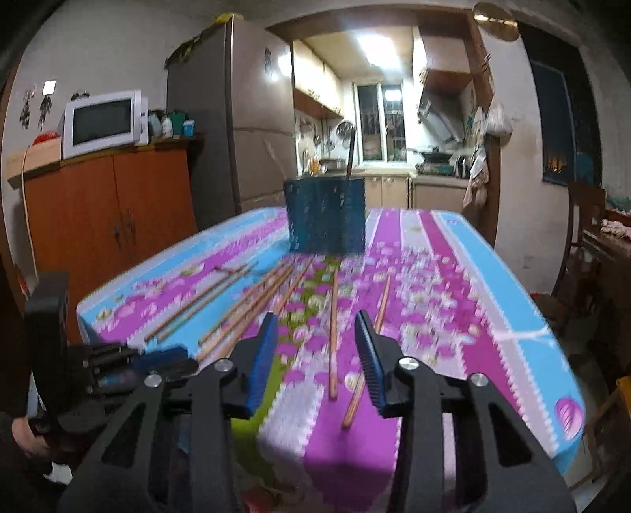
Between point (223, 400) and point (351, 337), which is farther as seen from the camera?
point (351, 337)

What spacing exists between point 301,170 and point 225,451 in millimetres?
3047

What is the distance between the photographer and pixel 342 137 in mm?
3349

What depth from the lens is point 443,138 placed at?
7.295 feet

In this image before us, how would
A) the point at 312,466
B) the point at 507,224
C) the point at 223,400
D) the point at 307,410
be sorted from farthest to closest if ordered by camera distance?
the point at 507,224
the point at 307,410
the point at 312,466
the point at 223,400

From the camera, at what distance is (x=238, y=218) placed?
82.9cm

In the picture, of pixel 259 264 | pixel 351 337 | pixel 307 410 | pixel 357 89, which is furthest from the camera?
pixel 357 89

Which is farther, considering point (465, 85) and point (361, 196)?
point (465, 85)

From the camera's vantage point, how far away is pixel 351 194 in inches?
14.96

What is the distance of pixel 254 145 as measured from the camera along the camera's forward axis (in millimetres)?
1077

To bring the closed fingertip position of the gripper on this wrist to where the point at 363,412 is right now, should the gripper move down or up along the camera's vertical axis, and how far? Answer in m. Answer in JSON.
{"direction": "down", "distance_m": 0.075}

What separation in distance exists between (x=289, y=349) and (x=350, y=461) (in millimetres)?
127

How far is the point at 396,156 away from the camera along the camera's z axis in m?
3.352

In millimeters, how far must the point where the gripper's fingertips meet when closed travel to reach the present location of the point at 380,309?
160

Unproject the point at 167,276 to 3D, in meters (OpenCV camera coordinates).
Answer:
(-0.288, 0.030, 0.402)

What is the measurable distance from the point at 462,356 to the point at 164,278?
18.92 inches

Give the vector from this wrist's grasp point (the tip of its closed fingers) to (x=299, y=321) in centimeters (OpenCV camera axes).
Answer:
(-2.0, 3.0, 13.6)

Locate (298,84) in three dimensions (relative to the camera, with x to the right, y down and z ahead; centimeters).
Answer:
(-16.8, -162.0, 178.5)

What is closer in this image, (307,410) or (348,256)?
(307,410)

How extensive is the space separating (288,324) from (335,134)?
3710 millimetres

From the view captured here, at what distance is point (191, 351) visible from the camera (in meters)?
0.220

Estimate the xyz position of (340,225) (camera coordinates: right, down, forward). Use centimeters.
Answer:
(4.1, -5.9, 40.4)

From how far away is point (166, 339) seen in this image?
0.771ft

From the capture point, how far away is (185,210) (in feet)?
3.429

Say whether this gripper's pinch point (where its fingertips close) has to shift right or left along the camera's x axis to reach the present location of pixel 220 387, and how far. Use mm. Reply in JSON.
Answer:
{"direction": "left", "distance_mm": 32}

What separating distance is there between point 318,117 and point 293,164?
2241mm

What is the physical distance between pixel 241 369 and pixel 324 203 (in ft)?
1.138
